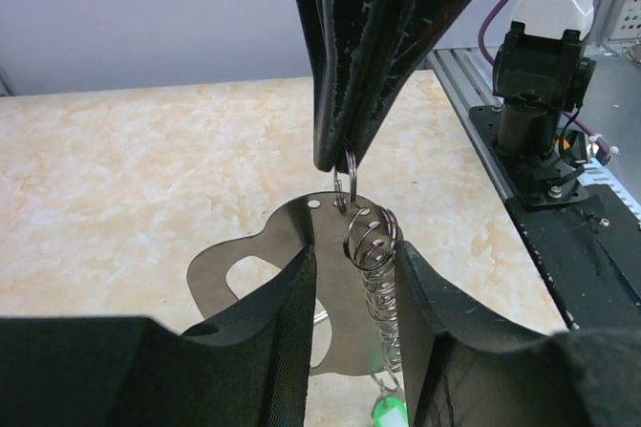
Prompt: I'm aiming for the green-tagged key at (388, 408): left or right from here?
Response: It's right for the green-tagged key at (388, 408).

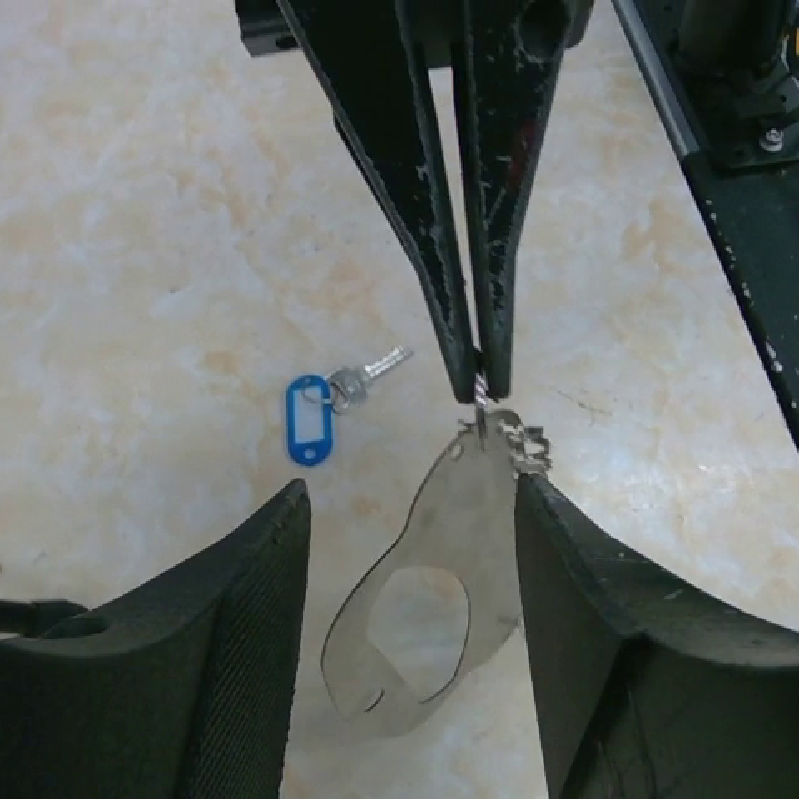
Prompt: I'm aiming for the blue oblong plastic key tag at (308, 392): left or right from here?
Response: It's left for the blue oblong plastic key tag at (308, 392).

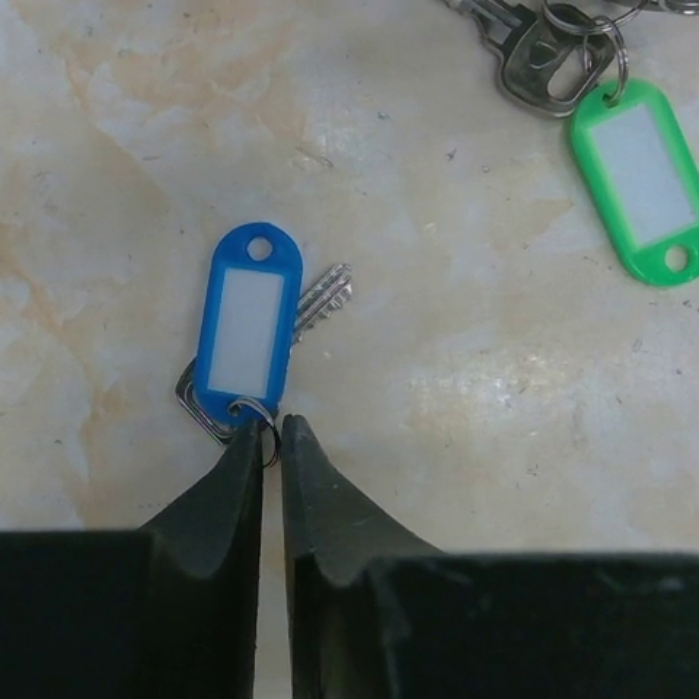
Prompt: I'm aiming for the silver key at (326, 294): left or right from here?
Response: It's right for the silver key at (326, 294).

